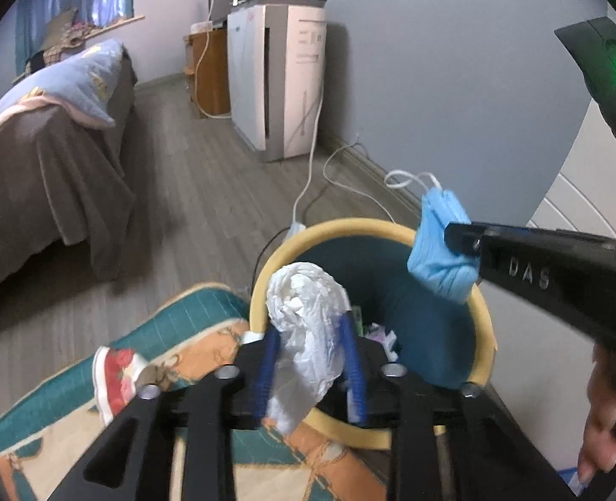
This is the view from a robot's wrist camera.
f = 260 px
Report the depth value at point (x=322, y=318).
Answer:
The camera sees point (x=322, y=318) at a depth of 11.1 centimeters.
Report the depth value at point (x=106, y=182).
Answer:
The camera sees point (x=106, y=182) at a depth of 51.3 centimeters.
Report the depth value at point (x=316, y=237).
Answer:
The camera sees point (x=316, y=237) at a depth of 30.1 centimeters.
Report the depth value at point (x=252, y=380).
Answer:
The camera sees point (x=252, y=380) at a depth of 7.5 centimeters.
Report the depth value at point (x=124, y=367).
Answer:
The camera sees point (x=124, y=367) at a depth of 17.6 centimeters.
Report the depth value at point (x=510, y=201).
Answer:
The camera sees point (x=510, y=201) at a depth of 43.1 centimeters.
